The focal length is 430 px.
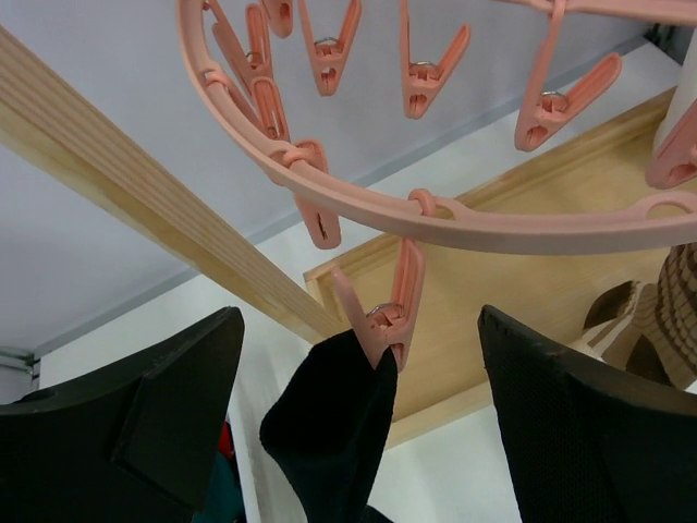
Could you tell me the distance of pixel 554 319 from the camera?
1.588 feet

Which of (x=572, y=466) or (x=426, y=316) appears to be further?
(x=426, y=316)

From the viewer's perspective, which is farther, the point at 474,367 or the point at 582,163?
the point at 582,163

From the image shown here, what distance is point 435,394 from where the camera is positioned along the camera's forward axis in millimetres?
493

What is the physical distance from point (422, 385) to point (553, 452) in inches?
16.82

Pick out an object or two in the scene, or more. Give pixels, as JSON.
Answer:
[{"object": "black sock", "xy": [327, 430]}]

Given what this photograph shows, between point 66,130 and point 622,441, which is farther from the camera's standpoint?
point 66,130

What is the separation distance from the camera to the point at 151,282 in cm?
72.5

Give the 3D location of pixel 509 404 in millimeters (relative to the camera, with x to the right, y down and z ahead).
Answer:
(43, 40, 118)

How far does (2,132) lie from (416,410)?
0.45 metres

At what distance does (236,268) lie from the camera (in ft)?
0.93

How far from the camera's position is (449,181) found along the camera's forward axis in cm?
61.9

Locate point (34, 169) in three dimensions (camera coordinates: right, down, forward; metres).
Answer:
(-0.377, -0.109, 0.496)

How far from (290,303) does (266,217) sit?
1.191 ft

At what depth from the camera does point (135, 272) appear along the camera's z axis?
693 mm

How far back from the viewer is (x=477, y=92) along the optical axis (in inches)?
24.34

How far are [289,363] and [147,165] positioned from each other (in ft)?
1.31

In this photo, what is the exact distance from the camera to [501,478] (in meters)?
0.44
